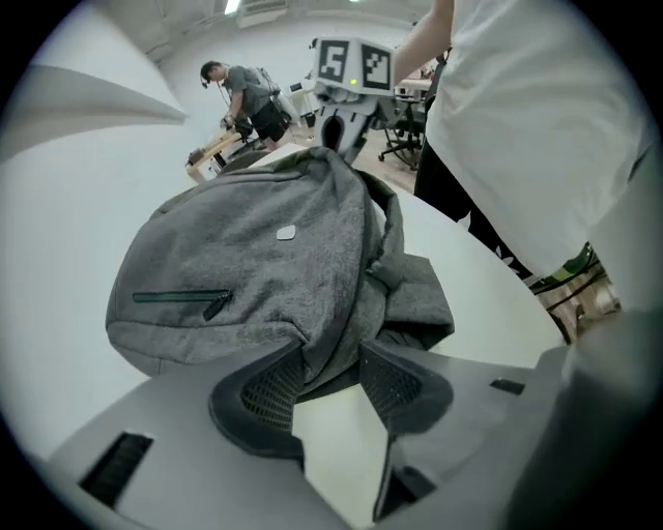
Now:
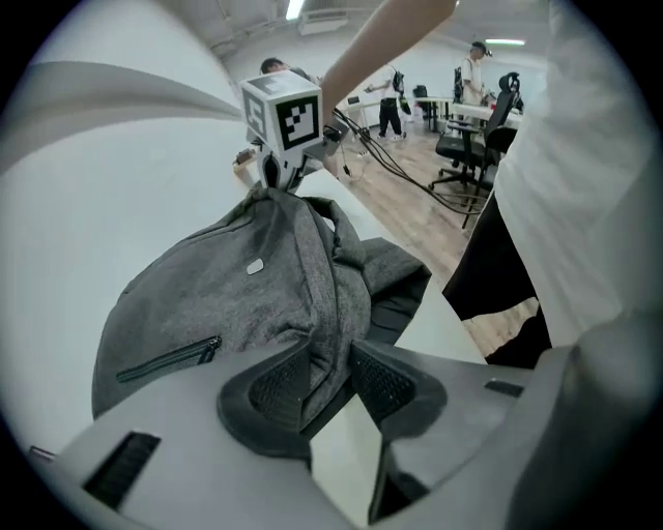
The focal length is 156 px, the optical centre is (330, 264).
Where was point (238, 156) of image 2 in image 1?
[190, 157]
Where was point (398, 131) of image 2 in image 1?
hidden
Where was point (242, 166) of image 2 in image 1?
[195, 166]
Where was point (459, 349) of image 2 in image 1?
[417, 208]
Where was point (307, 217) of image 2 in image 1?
moved
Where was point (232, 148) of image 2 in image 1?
[181, 151]
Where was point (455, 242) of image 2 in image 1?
hidden
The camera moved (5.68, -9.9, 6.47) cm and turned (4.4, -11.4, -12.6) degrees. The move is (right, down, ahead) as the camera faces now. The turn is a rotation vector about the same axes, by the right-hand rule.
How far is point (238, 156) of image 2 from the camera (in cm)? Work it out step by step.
Match in image 1: (190, 157)
Lens distortion: too large to triangulate
Depth: about 126.4 cm
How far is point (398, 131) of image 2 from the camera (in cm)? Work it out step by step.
Match in image 1: hidden, so can't triangulate
Depth: about 243.4 cm
